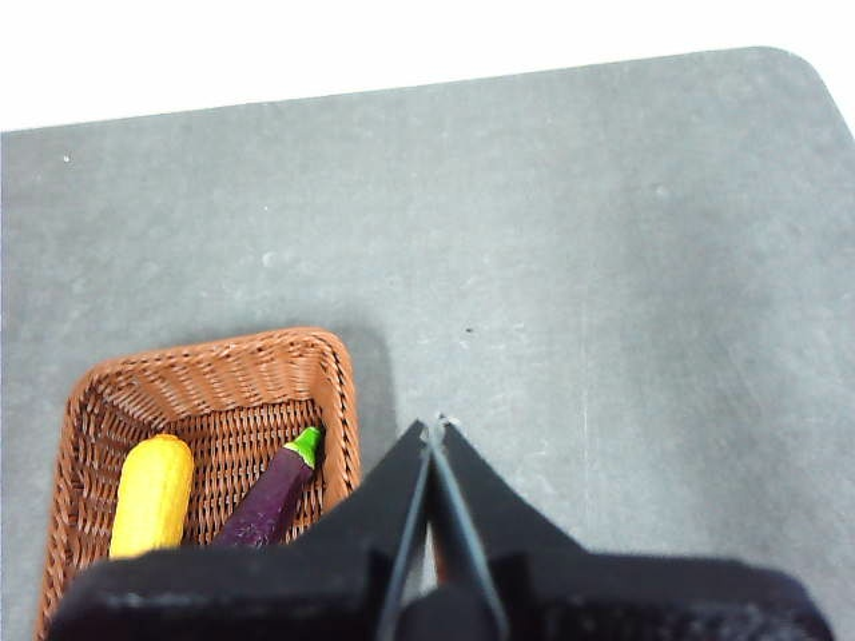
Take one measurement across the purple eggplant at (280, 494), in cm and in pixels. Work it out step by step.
Actual span ~ 3.1 cm
Endpoints: (258, 479), (296, 506)
Span in pixels = sqrt((296 - 258)**2 + (506 - 479)**2) = 47 px
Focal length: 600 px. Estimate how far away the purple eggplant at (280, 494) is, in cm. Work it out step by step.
Distance from the camera = focal length * actual span / span in pixels = 600 * 3.1 / 47 = 39.6 cm
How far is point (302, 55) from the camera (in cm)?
56.0
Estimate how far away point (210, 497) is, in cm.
42.5
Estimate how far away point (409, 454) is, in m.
0.11
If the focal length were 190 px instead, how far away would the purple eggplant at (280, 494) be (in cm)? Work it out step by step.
Distance from the camera = focal length * actual span / span in pixels = 190 * 3.1 / 47 = 12.5 cm
